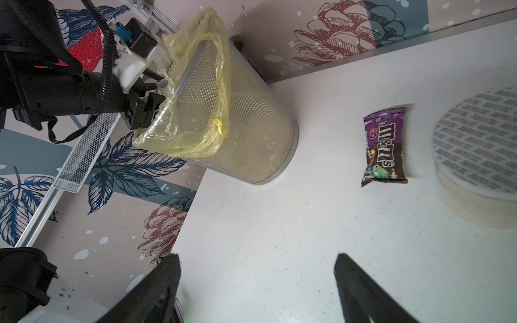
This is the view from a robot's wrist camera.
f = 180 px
finger alignment to the purple packet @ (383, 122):
right 20.6cm; up 0.5cm
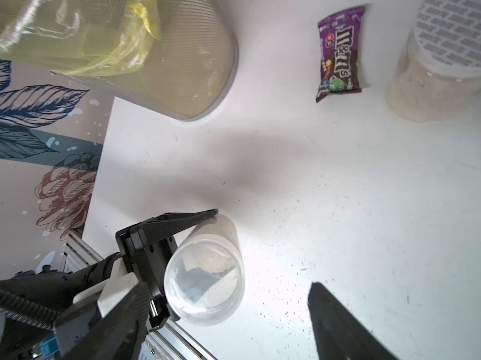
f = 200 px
finger alignment to the candy packet:
right 15.9cm; up 13.9cm
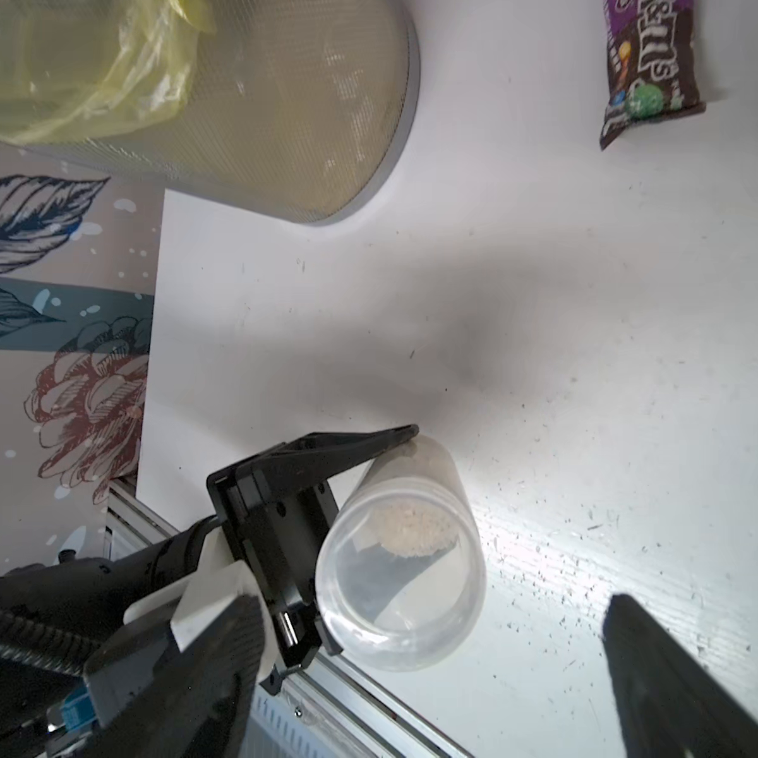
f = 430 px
finger alignment to the purple packet:
right 12.9cm; up 11.8cm
